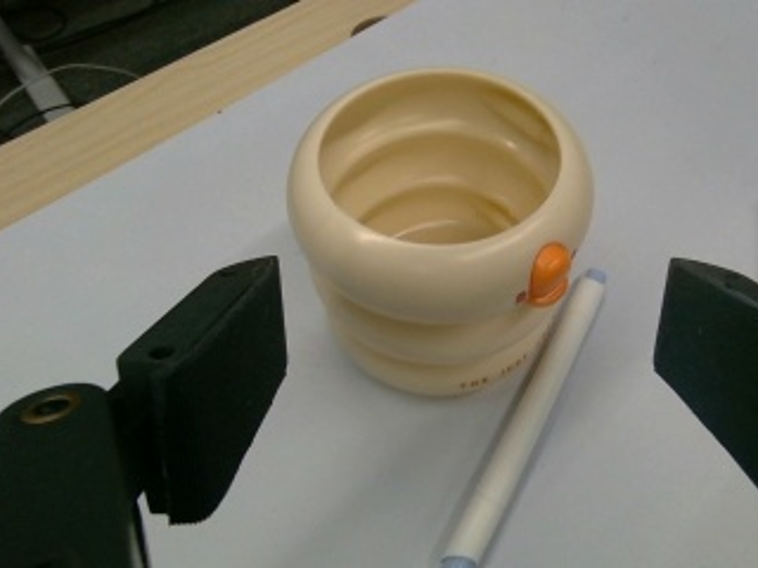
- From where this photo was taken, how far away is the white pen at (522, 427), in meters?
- 0.211 m.
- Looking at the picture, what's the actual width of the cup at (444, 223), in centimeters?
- 8.8 cm.
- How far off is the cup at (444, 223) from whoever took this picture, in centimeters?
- 22.6 cm.
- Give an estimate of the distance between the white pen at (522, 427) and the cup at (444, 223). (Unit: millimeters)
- 92 mm.
